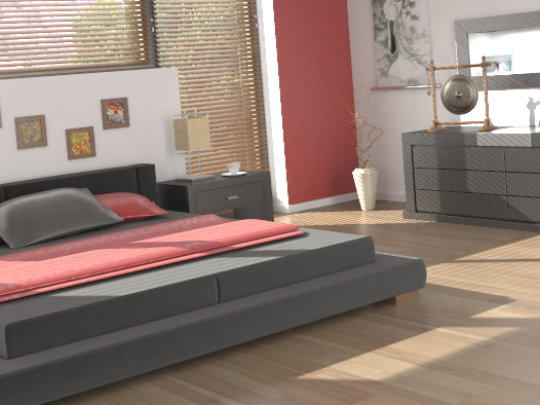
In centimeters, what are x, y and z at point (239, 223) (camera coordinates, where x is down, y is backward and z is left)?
(11, -464, 16)

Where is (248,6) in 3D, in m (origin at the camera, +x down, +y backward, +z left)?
(-1.54, -7.07, 0.16)

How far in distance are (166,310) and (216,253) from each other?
0.62m

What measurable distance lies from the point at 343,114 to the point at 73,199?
3.06 meters

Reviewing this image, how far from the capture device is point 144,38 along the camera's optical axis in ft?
21.1

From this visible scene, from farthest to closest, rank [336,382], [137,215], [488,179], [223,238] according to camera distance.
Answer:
[488,179] > [137,215] > [223,238] > [336,382]

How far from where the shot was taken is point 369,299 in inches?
162

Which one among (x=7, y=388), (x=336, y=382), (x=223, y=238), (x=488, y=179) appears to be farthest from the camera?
(x=488, y=179)

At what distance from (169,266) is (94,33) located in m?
2.76

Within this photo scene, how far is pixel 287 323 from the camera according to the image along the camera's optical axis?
12.6 ft

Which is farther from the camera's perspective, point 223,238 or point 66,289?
point 223,238

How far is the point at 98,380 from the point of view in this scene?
327 centimetres

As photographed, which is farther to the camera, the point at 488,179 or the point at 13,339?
the point at 488,179

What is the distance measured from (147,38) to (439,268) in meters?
2.78

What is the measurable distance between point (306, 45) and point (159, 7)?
130cm

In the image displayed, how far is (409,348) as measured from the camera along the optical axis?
3.63 metres

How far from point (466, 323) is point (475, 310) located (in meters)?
0.19

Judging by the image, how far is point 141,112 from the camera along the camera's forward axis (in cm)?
614

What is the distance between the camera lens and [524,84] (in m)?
6.27

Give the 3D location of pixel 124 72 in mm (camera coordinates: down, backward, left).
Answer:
(-871, -6036, 977)

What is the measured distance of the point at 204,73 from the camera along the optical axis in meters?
6.87

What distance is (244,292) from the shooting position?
387 centimetres

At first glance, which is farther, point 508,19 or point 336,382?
point 508,19
